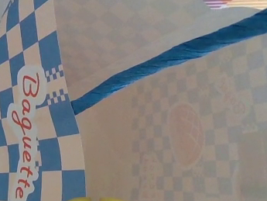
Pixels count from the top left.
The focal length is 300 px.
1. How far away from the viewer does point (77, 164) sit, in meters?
0.094
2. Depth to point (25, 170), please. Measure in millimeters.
111
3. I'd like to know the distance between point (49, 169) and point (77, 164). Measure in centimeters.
1.4
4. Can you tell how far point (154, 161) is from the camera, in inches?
11.0
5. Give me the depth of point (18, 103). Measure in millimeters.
113
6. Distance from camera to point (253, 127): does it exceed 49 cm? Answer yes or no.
No.
